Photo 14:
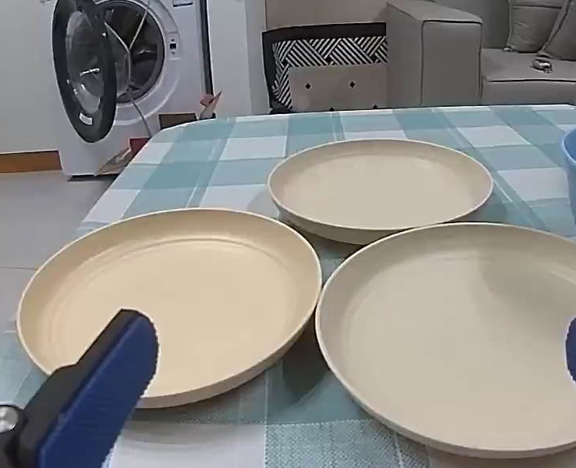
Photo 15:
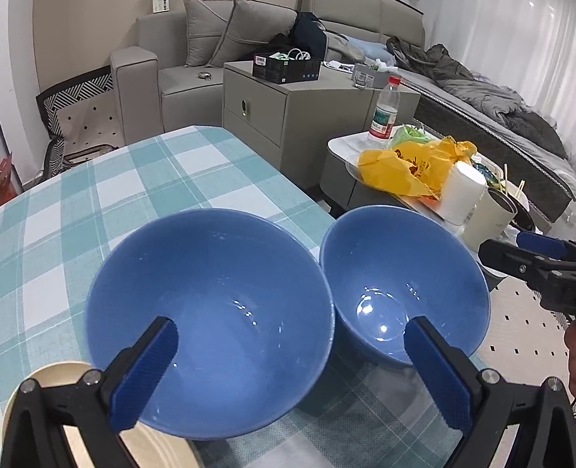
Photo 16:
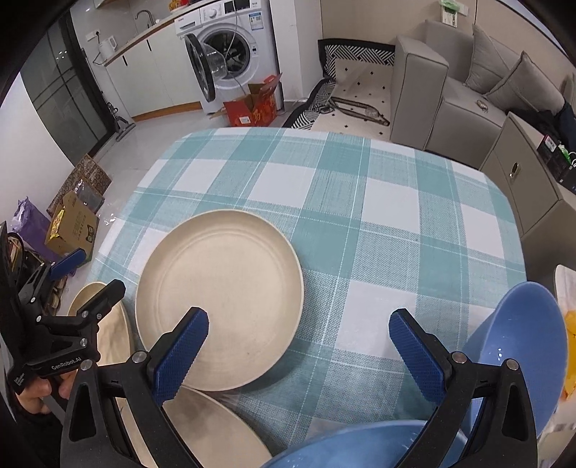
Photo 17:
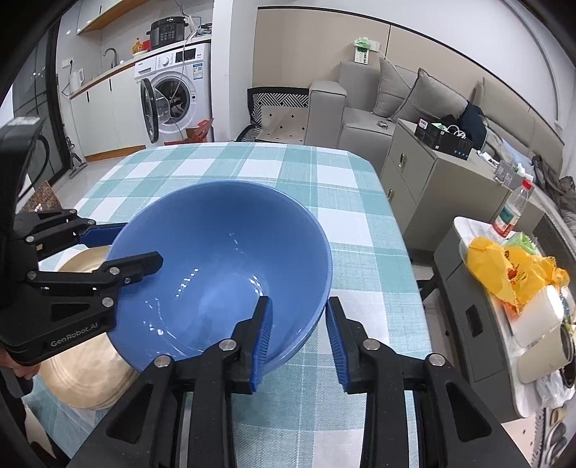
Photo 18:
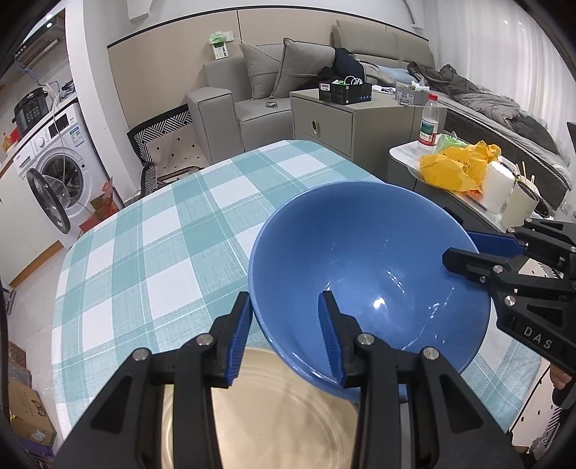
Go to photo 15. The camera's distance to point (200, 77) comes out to 3.7 feet.
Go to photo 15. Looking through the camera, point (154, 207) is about 1.2 feet away.
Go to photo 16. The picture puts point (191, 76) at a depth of 3.6 feet.
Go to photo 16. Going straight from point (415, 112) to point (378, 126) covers 1.1 feet.
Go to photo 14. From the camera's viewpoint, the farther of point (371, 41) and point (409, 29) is point (371, 41).
